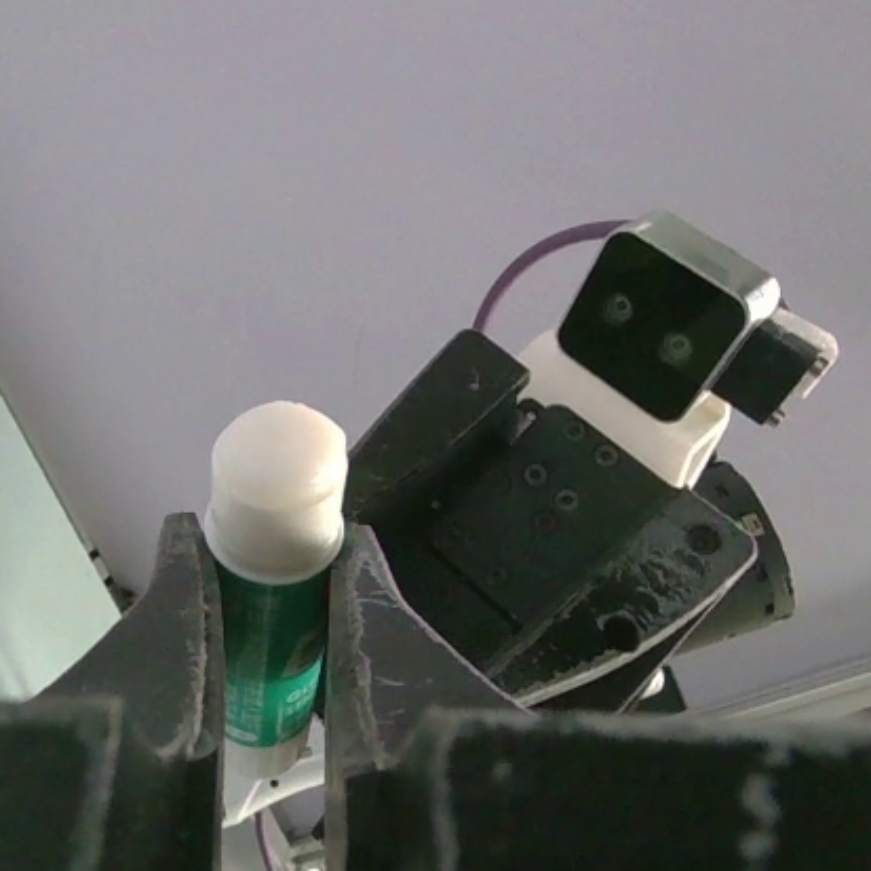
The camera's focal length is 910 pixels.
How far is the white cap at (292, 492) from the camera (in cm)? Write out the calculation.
Actual span ≈ 1.7 cm
Edge pixels: (211, 488), (342, 496)
Span in pixels = √((342 - 211)² + (496 - 488)²) = 131 px
Distance = focal length × actual span / span in pixels = 910 × 1.7 / 131 = 11.8 cm
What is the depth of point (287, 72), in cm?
78.2
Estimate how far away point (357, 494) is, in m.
0.21
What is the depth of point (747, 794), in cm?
3.2
